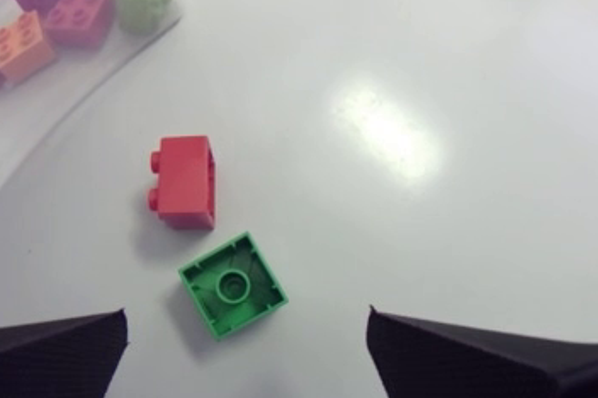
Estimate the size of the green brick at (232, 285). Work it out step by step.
Actual size ≈ 3.2 cm
Endpoints: (197, 305), (267, 267)
Size in pixels = sqrt((267 - 197)^2 + (305 - 267)^2) = 80 px
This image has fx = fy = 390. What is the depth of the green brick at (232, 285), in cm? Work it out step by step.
Depth = focal length * actual size / size in pixels = 390 * 3.2 / 80 = 15.6 cm
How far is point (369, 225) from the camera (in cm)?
17.2
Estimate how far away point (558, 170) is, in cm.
17.6
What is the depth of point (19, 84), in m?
0.142
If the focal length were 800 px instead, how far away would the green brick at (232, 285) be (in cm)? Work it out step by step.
Depth = focal length * actual size / size in pixels = 800 * 3.2 / 80 = 32.0 cm
